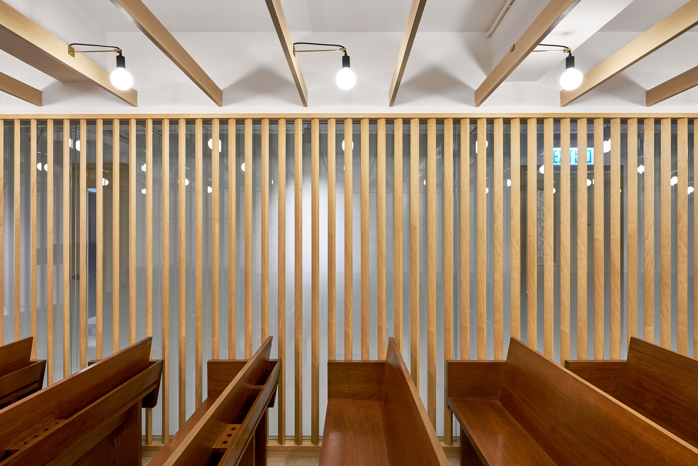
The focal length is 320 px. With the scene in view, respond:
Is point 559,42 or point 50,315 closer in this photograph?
point 559,42

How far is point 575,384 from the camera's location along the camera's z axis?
4.60ft

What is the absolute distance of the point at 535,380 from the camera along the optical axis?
1681 mm

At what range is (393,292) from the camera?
2.31 metres

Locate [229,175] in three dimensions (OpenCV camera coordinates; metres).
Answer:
(-0.85, -0.41, 2.28)

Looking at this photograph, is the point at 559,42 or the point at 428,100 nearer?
the point at 559,42

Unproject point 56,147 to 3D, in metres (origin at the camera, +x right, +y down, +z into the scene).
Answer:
(-2.19, -0.64, 2.40)

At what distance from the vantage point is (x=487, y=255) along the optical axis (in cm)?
230

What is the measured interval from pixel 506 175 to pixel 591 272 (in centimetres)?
95

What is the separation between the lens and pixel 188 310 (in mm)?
2324

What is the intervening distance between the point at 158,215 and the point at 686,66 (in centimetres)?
391

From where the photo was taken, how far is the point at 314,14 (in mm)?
2156

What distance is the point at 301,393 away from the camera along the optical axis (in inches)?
88.7

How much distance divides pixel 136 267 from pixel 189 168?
815mm

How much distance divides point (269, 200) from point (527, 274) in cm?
191

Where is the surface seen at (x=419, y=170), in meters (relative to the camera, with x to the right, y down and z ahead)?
(0.51, -0.45, 2.31)

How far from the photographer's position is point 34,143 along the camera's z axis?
2.30 meters

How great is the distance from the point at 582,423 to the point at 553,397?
203 millimetres

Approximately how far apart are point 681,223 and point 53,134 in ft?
14.8

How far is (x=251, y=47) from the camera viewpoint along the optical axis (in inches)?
91.9
